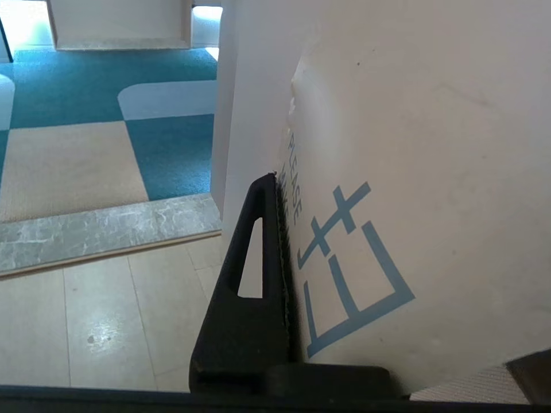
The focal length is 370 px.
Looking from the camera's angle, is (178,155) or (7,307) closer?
(7,307)

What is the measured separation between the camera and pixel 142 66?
247.6cm

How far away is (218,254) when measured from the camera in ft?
4.191

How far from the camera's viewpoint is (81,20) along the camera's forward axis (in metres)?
2.495

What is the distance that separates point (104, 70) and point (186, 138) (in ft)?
3.288

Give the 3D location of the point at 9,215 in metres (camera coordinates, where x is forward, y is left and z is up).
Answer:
(1.265, 0.960, -0.032)

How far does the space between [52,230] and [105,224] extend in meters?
0.173

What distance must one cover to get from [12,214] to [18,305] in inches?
16.29

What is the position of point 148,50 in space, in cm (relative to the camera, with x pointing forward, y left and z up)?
(273.0, 95.7, 117.4)

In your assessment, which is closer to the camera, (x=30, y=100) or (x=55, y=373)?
(x=55, y=373)

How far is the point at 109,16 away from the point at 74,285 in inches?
88.46

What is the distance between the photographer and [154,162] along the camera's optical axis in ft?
5.373

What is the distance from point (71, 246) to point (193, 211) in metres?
0.440

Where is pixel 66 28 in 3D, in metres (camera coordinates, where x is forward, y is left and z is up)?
(2.477, 1.456, 1.239)

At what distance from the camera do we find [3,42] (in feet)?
7.037

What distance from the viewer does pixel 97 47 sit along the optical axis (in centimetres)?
262.7

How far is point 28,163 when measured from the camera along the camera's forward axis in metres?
1.506

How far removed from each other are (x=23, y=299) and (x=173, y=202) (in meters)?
0.595

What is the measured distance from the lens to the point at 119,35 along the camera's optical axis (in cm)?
266.5

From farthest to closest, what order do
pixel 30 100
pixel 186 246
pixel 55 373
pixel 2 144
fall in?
pixel 30 100
pixel 2 144
pixel 186 246
pixel 55 373

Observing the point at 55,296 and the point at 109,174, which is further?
the point at 109,174

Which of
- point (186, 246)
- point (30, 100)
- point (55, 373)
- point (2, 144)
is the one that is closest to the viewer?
point (55, 373)

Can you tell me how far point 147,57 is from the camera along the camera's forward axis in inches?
103.21
